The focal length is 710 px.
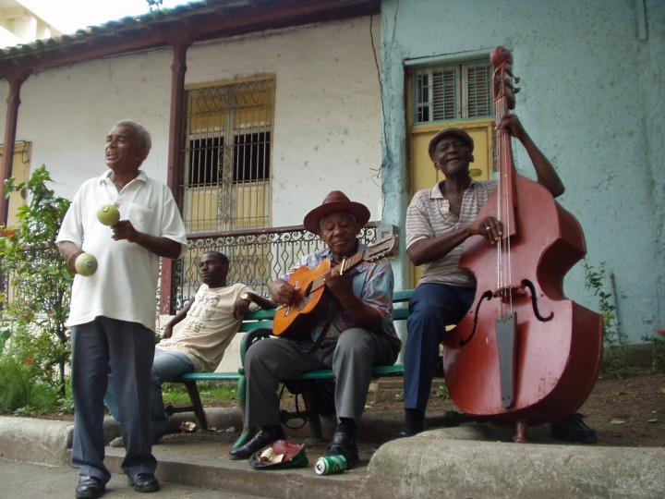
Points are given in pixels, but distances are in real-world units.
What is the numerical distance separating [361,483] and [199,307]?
7.50ft

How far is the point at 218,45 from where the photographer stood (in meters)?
10.1

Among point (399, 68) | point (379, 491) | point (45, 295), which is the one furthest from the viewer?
point (399, 68)

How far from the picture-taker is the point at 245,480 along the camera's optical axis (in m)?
3.22

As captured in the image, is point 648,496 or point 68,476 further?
point 68,476

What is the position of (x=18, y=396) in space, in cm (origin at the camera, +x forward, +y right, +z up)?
(552, -245, -115)

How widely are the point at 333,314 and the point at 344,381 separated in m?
0.47

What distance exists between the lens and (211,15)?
8.85 m

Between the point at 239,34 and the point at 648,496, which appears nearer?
the point at 648,496

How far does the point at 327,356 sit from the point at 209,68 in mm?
7368

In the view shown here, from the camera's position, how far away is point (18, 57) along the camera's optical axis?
1004 centimetres

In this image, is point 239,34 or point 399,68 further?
point 239,34

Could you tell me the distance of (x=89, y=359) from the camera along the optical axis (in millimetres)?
3396

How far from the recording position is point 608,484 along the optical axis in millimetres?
2209

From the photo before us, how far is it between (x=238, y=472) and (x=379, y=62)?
6.76m

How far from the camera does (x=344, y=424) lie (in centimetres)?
321

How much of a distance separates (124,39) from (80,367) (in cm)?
716

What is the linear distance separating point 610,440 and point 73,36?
8.61m

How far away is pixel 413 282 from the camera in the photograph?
7.75m

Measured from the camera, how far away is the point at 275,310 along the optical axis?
14.9ft

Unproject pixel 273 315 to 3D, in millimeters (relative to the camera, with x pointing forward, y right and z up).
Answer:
(4586, -379, -427)

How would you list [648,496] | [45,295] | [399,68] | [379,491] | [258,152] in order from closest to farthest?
1. [648,496]
2. [379,491]
3. [45,295]
4. [399,68]
5. [258,152]

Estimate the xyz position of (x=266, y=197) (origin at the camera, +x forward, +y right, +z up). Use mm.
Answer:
(9570, -890, 704)
